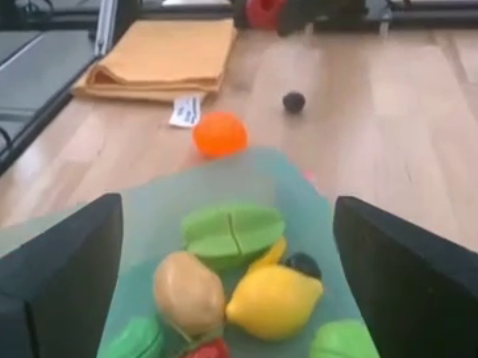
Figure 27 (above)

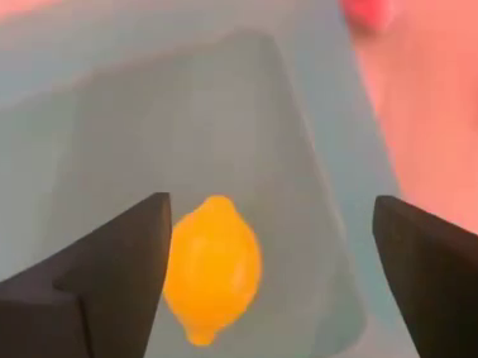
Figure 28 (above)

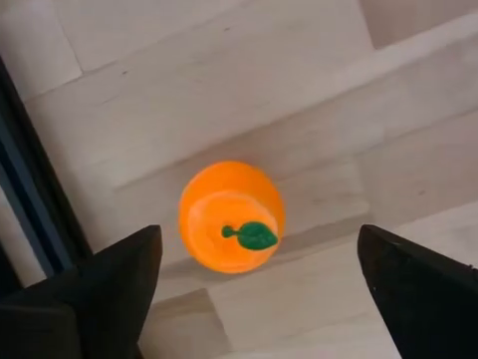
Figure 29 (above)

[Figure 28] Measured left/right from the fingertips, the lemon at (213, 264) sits 2 cm left.
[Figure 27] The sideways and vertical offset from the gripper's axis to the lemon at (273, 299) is 4 cm right and 11 cm down.
